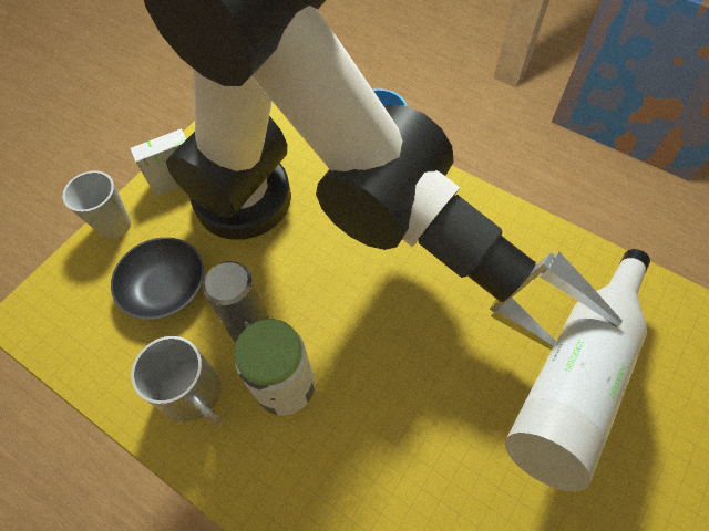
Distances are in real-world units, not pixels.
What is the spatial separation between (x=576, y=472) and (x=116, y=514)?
1.29 metres

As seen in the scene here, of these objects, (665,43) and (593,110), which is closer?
(665,43)

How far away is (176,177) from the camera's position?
0.70 metres

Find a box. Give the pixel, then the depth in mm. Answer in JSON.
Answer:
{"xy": [156, 158], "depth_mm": 738}

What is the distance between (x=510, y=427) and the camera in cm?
62.3

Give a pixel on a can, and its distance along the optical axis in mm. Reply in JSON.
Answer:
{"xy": [234, 297], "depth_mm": 564}

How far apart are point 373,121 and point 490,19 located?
2.03m

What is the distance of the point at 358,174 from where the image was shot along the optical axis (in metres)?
0.53

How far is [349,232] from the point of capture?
1.997ft

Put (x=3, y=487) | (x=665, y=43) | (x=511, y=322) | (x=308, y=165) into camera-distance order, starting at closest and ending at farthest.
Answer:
(x=511, y=322)
(x=308, y=165)
(x=3, y=487)
(x=665, y=43)

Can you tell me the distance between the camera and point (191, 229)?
2.511ft

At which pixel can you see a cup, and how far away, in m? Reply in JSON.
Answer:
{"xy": [93, 194], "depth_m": 0.740}

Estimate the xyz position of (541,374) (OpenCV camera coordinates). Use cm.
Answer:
(18.2, 10.7, 52.7)

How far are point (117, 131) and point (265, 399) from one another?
1.75 meters

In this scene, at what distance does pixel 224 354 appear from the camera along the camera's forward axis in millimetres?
675

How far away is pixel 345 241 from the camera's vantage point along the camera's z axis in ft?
2.46

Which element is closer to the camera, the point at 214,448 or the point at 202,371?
the point at 202,371

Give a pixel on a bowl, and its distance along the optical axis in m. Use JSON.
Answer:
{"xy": [156, 278], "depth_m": 0.724}

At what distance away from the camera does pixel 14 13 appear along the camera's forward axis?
7.690 feet

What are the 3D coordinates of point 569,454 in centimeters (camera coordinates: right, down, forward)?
(18.0, 15.8, 45.0)

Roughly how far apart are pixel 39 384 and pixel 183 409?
1.20 metres
